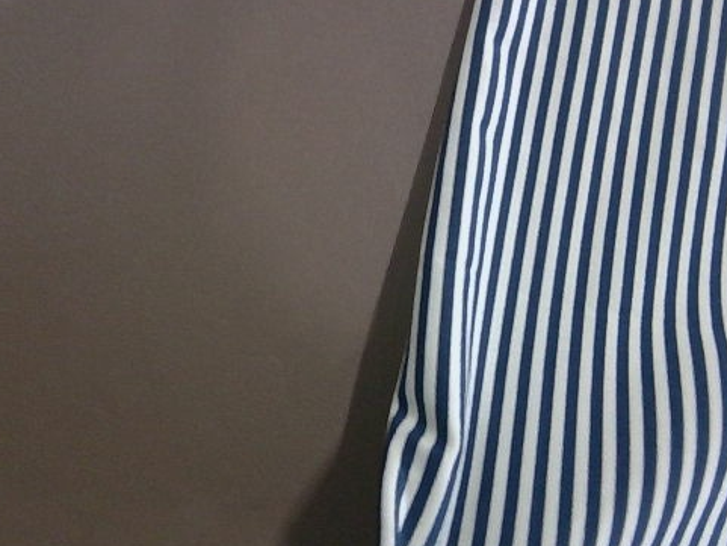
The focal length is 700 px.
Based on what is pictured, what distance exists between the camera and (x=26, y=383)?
0.628ft

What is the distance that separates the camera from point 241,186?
0.201 meters

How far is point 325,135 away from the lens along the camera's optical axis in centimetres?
20.4

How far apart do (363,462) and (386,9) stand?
0.132 m

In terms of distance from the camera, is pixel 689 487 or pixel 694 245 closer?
pixel 689 487

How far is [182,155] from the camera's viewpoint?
0.660 feet

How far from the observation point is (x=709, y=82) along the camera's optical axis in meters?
0.220

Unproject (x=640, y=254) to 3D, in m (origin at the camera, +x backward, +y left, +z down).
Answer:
(-0.209, -0.081, -0.005)

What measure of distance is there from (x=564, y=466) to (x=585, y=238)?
0.213ft

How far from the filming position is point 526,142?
0.209 meters

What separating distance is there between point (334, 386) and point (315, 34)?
0.340 feet

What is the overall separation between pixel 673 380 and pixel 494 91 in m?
0.097

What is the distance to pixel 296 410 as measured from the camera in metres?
0.196

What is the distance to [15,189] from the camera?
7.74 inches

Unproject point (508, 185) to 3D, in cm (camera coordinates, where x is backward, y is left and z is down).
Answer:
(-20.7, -4.2, -2.6)

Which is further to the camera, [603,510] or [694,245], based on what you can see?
[694,245]

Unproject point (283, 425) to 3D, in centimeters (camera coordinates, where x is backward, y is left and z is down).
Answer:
(-19.5, 2.2, 4.2)

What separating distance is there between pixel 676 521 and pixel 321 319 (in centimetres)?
10.9

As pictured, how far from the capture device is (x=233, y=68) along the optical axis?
205 millimetres
